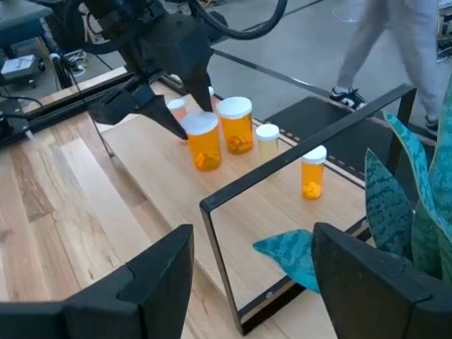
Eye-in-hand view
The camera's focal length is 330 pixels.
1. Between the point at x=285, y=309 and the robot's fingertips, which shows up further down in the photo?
the point at x=285, y=309
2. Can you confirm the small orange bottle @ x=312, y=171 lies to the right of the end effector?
yes
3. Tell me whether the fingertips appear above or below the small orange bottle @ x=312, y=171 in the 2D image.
below
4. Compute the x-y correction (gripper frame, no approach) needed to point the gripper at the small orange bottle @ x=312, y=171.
8.3 centimeters to the right; 5.5 centimeters down
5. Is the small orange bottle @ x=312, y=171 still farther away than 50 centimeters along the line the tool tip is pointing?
no
